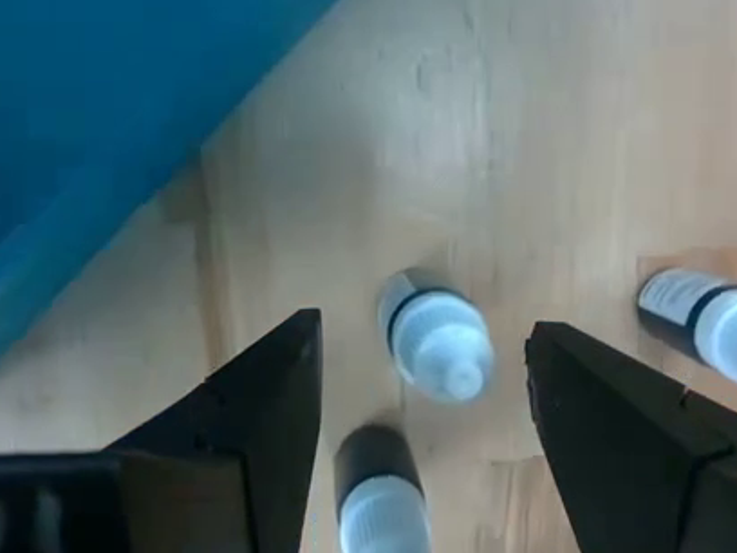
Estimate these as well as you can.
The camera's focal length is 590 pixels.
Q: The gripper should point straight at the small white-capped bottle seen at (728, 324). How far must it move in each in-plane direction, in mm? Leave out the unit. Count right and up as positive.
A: (+57, +1)
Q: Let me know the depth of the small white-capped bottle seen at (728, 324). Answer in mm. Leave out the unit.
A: 112
